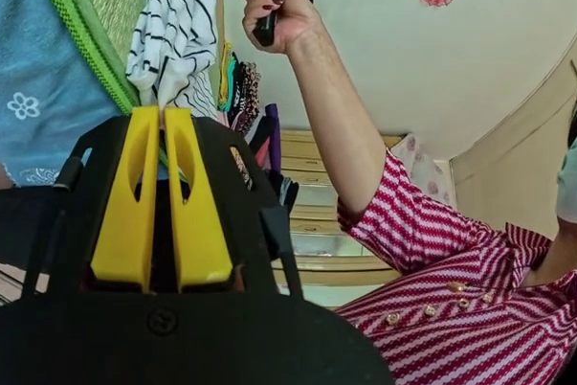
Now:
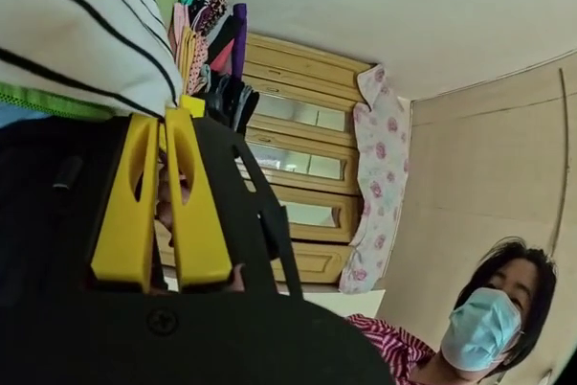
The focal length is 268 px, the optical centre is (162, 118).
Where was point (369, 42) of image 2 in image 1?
[396, 116]
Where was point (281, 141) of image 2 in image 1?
[328, 228]
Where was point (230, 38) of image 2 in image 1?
[266, 136]
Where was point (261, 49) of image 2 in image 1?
[296, 143]
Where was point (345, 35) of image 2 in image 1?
[371, 115]
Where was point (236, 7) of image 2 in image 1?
[268, 108]
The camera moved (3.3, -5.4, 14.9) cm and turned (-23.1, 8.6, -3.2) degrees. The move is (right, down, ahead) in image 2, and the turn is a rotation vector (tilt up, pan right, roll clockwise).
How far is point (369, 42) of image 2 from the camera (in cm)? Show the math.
Match in image 1: (396, 116)
Lens distortion: too large to triangulate
Estimated depth ~ 149.2 cm
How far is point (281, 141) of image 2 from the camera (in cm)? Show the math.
Match in image 1: (328, 228)
Lens distortion: too large to triangulate
Estimated depth ~ 167.8 cm
